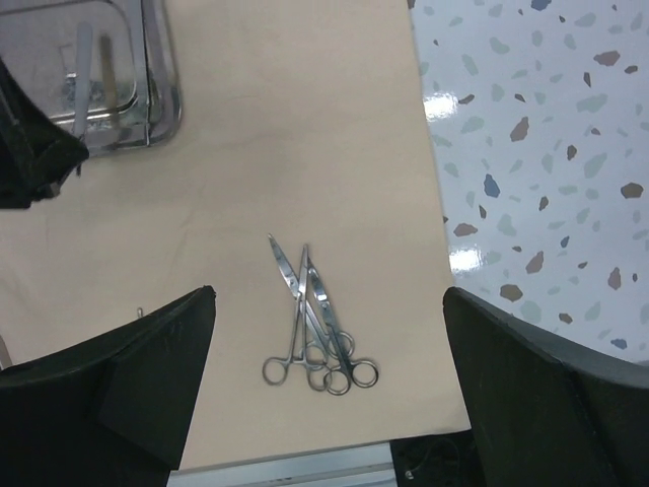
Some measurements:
<question>Less than 4 cm between the lens and the spot at pixel (x=530, y=460)? Write 1 for yes and 0 for no.</question>
<answer>0</answer>
<question>What's the depth of the spot at pixel (x=399, y=49) in this frame?</question>
<answer>33.4 cm</answer>
<question>Distance of the spot at pixel (x=332, y=155) from the lens?</question>
<answer>34.9 cm</answer>
<question>Tell me the distance between the camera and the spot at pixel (x=541, y=21).</question>
<answer>32.7 cm</answer>
<question>What distance separates the spot at pixel (x=552, y=264) from the camera?</question>
<answer>36.1 cm</answer>
<question>Give me the range from the camera to the spot at pixel (x=288, y=166).</question>
<answer>35.2 cm</answer>
<question>What's the camera depth reading for the spot at pixel (x=3, y=258)?</question>
<answer>37.5 cm</answer>
<question>So how far is the spot at pixel (x=399, y=49) from the spot at pixel (x=288, y=166)?</question>
<answer>13.6 cm</answer>
